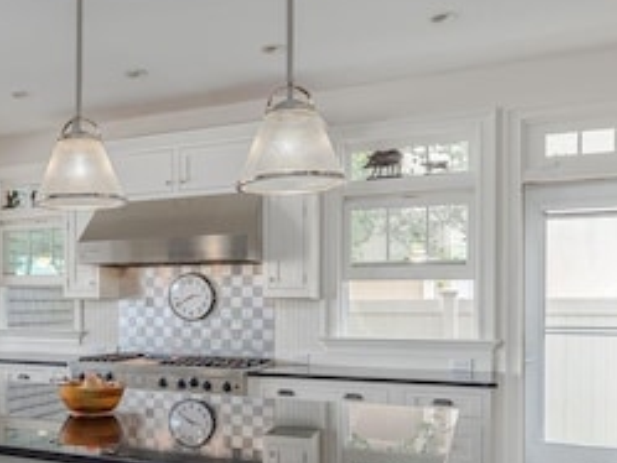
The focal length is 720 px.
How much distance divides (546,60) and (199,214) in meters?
2.14

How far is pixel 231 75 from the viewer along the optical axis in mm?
4619

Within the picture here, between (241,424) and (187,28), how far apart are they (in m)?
2.29

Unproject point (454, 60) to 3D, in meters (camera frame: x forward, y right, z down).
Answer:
(4.61, 0.76, -0.94)

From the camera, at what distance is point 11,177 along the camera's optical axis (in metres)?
5.63

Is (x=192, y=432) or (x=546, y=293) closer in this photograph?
(x=192, y=432)

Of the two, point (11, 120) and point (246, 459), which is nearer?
point (246, 459)

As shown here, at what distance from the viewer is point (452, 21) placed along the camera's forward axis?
13.2 feet

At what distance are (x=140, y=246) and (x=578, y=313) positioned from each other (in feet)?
8.58

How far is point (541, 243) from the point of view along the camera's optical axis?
468 centimetres

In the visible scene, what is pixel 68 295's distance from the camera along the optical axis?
16.9 ft

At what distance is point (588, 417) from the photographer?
14.9ft

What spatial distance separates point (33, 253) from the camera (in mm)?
5554

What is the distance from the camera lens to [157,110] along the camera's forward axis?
17.2ft

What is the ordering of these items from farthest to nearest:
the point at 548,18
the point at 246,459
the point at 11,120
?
the point at 11,120, the point at 548,18, the point at 246,459

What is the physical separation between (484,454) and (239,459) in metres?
2.61

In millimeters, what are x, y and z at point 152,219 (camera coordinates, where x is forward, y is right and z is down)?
(4743, -1050, -82)

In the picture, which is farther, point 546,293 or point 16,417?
point 546,293

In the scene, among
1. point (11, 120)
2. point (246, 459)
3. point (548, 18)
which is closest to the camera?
point (246, 459)

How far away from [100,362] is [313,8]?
2.51m

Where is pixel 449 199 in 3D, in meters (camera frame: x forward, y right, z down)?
(4.75, 0.79, -0.16)

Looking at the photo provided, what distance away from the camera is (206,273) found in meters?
5.09

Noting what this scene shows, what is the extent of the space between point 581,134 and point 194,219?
2.24 meters
